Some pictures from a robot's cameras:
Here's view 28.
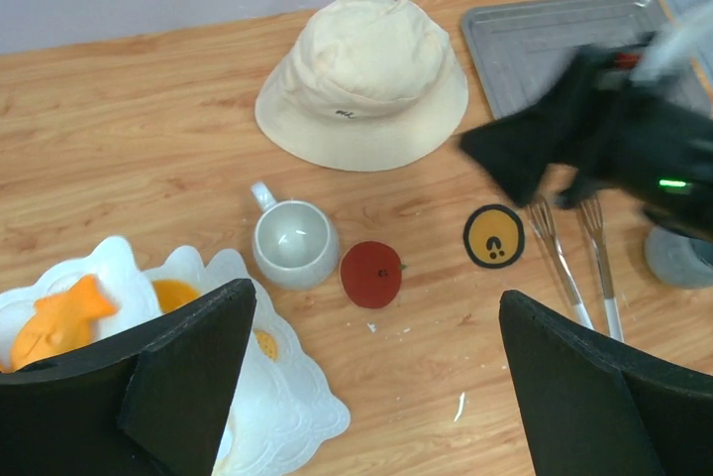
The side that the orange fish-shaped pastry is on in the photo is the left.
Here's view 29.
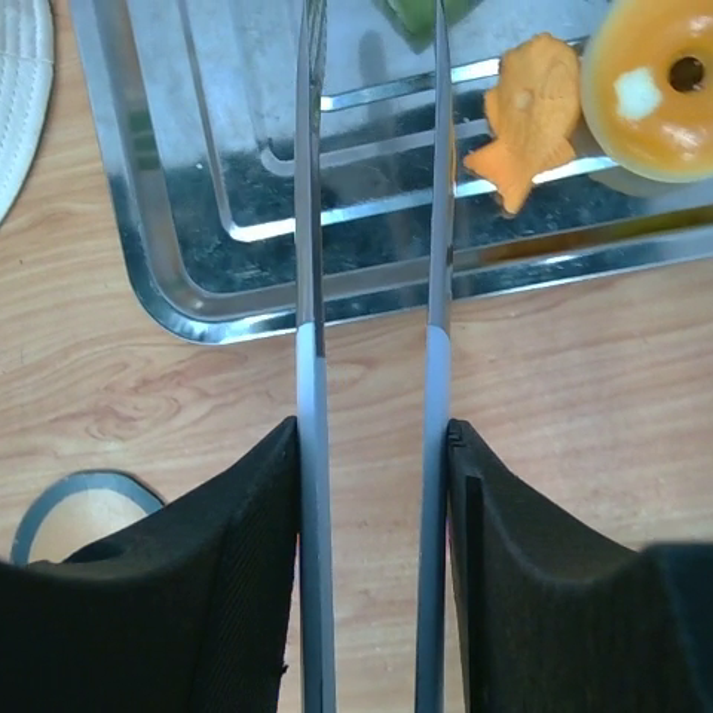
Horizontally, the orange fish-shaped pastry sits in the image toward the right.
